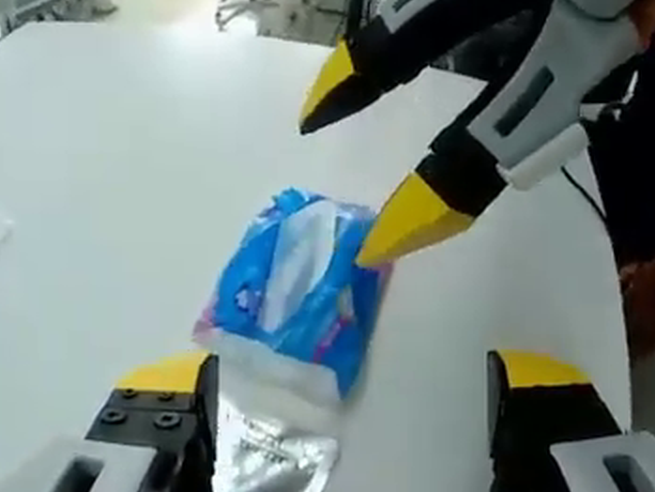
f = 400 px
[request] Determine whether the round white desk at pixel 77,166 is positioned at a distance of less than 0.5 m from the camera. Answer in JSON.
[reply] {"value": true}
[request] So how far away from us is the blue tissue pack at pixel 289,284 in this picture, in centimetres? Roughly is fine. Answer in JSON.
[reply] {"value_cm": 23}
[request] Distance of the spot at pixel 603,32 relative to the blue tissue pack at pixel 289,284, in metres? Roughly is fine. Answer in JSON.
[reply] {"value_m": 0.20}
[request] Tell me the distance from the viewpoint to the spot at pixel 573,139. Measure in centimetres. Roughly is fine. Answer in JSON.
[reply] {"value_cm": 10}
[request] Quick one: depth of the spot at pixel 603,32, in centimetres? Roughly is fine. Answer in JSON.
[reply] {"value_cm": 8}
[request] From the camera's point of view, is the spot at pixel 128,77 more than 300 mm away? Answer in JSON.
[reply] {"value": true}
